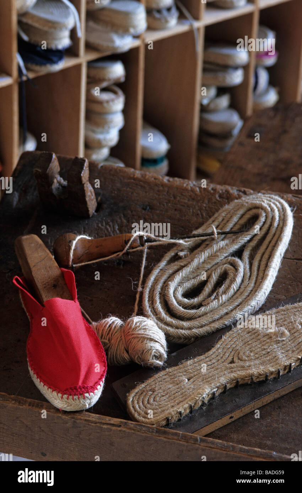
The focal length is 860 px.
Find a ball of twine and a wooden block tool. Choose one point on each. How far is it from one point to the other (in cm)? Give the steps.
Ball of twine: at (131, 341), depth ~ 100.5 cm
Wooden block tool: at (40, 269), depth ~ 108.8 cm
Offset across the image ~ 14.4 cm
Depth offset = 108.8 - 100.5 = 8.3 cm
Total distance = sqrt(offset across the image**2 + depth offset**2) = sqrt(14.4**2 + 8.3**2) = 16.6 cm
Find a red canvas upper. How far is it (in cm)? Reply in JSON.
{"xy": [63, 342], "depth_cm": 97.9}
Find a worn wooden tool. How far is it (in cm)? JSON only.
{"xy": [103, 245], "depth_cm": 114.8}
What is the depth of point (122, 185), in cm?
129.7
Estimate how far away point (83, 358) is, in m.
0.968
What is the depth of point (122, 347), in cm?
101.6
